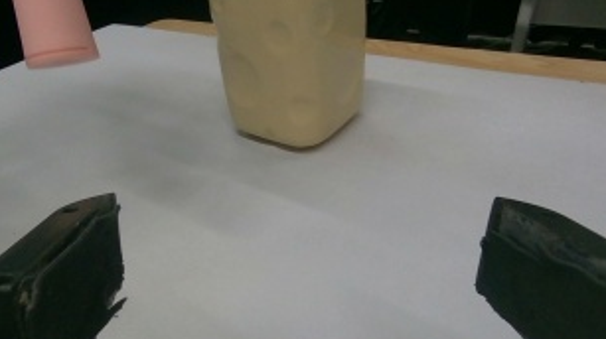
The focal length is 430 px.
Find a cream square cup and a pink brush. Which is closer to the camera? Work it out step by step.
Cream square cup: at (287, 2), depth ~ 23.7 cm
Pink brush: at (54, 26), depth ~ 18.5 cm
Depths: 18.5 < 23.7
Closer: pink brush
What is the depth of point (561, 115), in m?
0.295
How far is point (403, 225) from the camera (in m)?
0.232
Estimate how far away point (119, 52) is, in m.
0.535
